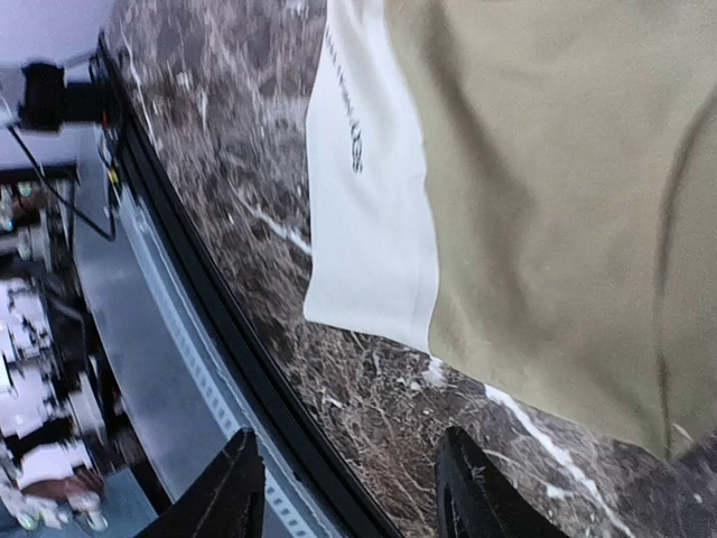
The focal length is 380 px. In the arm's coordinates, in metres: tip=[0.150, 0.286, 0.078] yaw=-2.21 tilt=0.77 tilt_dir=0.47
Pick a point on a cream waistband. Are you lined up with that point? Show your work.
Cream waistband: at (370, 202)
Spot straight below the gripper: (464, 379)
Gap right in the picture ≈ -0.044 m
Gap up in the picture ≈ 0.071 m
Picture right, in the arm's axes = (cos(yaw), sin(yaw)) = (cos(-2.21), sin(-2.21)) = (-0.597, -0.803)
Picture up, in the arm's axes = (-sin(yaw), cos(yaw)) = (0.803, -0.597)
Move = gap right × picture right + gap up × picture up = -0.044 × (-0.597, -0.803) + 0.071 × (0.803, -0.597) = (0.083, -0.007) m
Goal = tip + move = (0.150, 0.286) + (0.083, -0.007) = (0.233, 0.279) m
Distance to move = √(0.083² + (-0.007)²) = 0.083 m
Lined up (within 0.02 m)? 0.083 ≥ 0.02, so no
